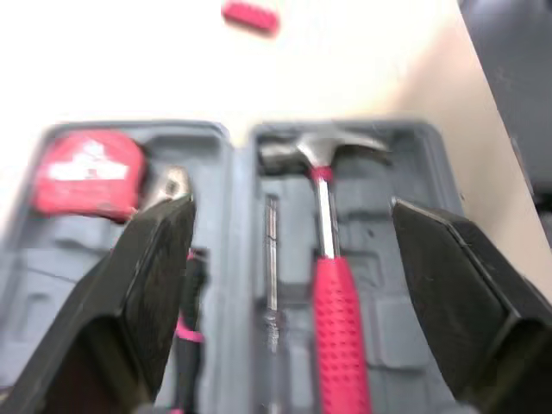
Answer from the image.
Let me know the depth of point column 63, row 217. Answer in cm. About 19.0 cm.
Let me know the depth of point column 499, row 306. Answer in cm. About 5.7 cm.
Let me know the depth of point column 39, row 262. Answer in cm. About 19.1 cm.
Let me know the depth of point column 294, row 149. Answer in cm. About 20.1 cm.
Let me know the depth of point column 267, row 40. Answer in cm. About 29.7 cm.
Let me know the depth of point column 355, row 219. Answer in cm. About 20.2 cm.
